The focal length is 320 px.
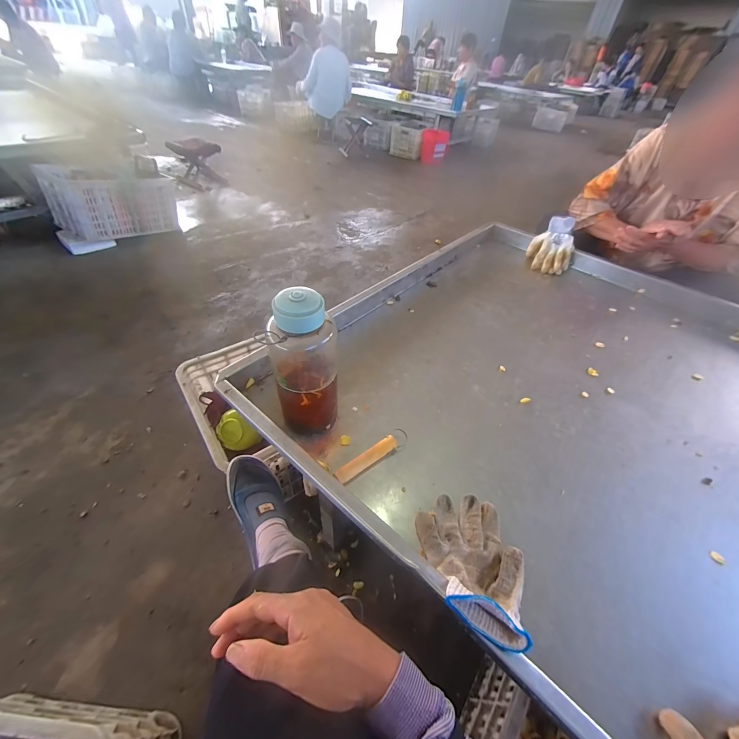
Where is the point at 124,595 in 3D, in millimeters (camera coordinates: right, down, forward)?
(-518, 477, 669)

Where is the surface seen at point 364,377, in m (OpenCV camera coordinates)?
(-0.010, 0.017, 0.635)

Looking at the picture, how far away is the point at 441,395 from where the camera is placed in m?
0.619

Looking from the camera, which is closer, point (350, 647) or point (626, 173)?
point (350, 647)

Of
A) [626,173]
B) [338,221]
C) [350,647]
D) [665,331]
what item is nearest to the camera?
[350,647]

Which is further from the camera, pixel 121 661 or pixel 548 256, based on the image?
pixel 548 256

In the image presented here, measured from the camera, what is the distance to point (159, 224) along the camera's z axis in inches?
69.79

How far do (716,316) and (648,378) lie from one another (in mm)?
432

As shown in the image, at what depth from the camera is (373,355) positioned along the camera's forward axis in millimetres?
688

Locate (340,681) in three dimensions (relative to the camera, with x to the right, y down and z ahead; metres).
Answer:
(-0.020, 0.218, 0.222)

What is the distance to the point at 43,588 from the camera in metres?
0.664

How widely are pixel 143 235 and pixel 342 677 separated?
7.022 ft

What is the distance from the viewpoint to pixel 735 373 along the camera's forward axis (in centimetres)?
73.2

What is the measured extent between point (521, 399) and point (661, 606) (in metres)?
0.332

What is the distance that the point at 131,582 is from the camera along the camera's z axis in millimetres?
683

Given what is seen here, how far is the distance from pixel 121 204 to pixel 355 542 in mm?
1976

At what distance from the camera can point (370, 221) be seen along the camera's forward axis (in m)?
2.241

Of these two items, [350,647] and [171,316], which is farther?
[171,316]

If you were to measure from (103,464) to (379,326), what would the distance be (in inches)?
33.00

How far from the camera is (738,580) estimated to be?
0.424 metres

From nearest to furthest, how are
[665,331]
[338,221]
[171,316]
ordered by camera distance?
[665,331] < [171,316] < [338,221]

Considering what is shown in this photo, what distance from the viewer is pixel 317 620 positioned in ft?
0.802

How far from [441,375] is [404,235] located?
5.490 ft
